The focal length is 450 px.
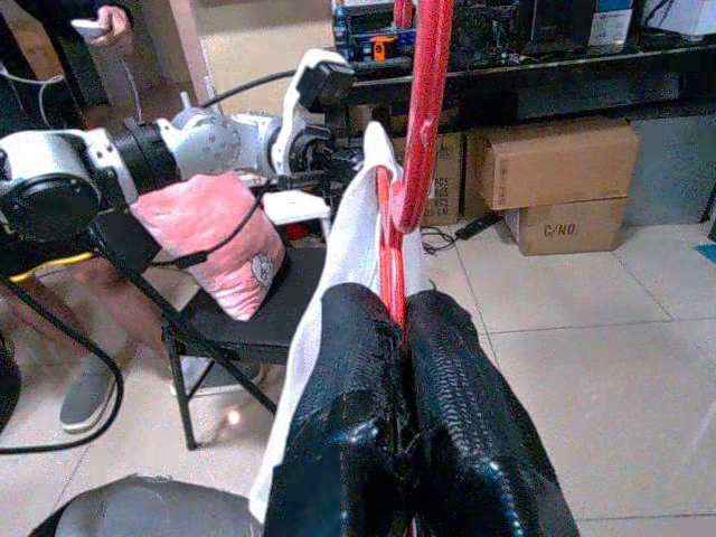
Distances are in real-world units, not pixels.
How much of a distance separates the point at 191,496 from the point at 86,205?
10.90 inches

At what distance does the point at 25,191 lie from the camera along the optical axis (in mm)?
326

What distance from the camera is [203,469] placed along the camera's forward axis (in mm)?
1078

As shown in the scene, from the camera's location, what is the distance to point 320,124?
44.1cm

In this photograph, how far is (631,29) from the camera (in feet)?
4.44

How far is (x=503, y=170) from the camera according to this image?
4.833 ft

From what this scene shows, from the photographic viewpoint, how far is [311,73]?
1.315 feet

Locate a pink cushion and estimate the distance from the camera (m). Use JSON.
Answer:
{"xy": [207, 239], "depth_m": 0.923}

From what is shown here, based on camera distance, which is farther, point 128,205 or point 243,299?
point 243,299

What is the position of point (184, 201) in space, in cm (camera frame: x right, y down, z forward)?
(-34.3, -12.4, 88.9)

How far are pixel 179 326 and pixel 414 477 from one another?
0.92 m

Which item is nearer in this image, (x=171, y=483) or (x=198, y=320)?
(x=171, y=483)

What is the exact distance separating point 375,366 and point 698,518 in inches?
45.27

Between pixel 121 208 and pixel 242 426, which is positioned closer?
pixel 121 208

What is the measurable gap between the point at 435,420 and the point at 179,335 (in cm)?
96.5

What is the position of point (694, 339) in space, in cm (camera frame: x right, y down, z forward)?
(86.7, 19.3, 115.4)

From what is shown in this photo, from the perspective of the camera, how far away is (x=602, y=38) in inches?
51.58

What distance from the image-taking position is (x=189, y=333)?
2.963 feet
